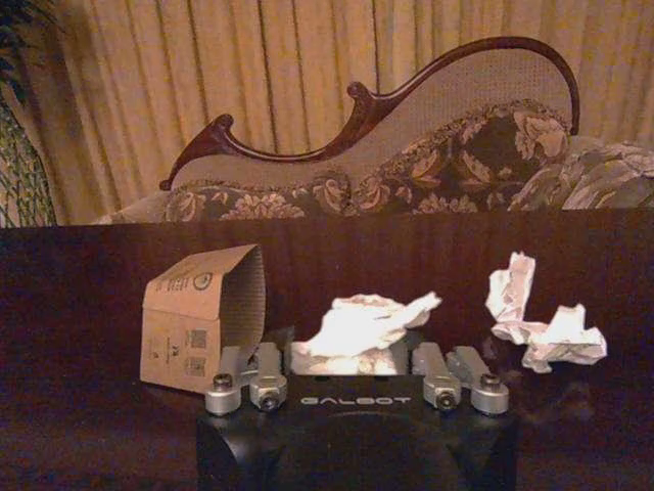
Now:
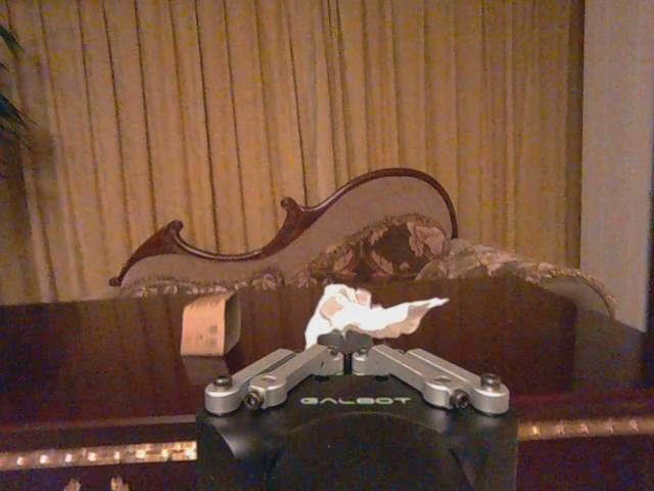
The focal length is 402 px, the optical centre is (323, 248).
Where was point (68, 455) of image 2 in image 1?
out of view
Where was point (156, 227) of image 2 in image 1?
[207, 122]
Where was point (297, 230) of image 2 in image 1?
[367, 125]
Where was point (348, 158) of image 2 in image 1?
[434, 26]
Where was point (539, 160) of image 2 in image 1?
out of view
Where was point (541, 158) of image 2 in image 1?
out of view
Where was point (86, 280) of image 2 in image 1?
[141, 181]
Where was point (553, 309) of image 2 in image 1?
out of view
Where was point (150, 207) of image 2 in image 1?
[200, 98]
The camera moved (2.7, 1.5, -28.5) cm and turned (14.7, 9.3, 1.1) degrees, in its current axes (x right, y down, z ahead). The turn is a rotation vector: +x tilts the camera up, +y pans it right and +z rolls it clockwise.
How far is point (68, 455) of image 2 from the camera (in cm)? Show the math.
Same point in image 1: out of view, so can't triangulate
Depth: about 35.0 cm
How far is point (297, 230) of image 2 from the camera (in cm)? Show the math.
Same point in image 1: (367, 125)
Lens distortion: small
Corrected for the turn = (367, 125) rotated by (-14.7, -9.3, -1.1) degrees = (299, 232)
Shift in x = 299 - 297 = 2 px, too small to triangulate
Depth: about 195.1 cm
